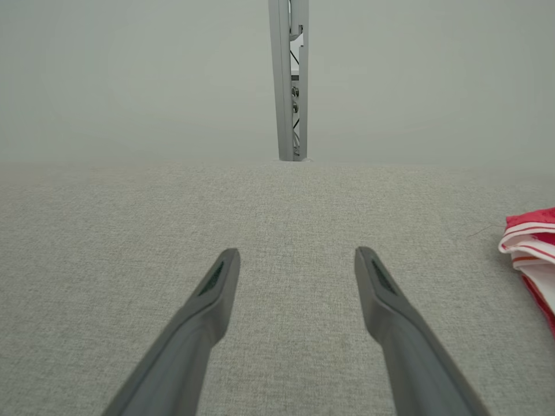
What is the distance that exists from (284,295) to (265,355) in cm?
4.0

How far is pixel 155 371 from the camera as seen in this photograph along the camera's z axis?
6.3 cm

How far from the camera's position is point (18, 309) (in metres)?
0.192

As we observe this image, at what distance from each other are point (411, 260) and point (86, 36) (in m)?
0.691

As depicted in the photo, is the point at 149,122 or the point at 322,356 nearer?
the point at 322,356

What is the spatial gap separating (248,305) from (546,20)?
2.093 feet

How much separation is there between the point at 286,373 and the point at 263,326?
1.19 inches

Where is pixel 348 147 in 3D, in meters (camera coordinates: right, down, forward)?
(0.157, -0.134, 0.626)

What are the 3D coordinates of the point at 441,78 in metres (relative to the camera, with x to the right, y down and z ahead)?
(0.304, -0.240, 0.510)

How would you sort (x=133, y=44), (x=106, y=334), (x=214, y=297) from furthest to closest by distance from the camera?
(x=133, y=44), (x=106, y=334), (x=214, y=297)

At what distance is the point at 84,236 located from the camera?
0.825 feet

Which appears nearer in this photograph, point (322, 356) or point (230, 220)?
point (322, 356)

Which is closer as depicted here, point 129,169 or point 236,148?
point 129,169

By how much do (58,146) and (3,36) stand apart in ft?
0.793

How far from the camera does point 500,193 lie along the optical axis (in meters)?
0.291

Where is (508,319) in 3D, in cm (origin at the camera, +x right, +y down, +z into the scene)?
(14.4, 7.0, 16.9)

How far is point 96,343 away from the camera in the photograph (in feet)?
0.554

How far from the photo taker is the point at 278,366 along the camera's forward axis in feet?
0.503

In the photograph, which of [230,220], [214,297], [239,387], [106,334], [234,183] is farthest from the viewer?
[234,183]

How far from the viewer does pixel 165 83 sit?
59.3 cm

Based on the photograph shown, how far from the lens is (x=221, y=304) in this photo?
3.40 inches

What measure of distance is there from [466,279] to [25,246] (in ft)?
1.155

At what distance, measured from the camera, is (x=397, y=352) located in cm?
6.8
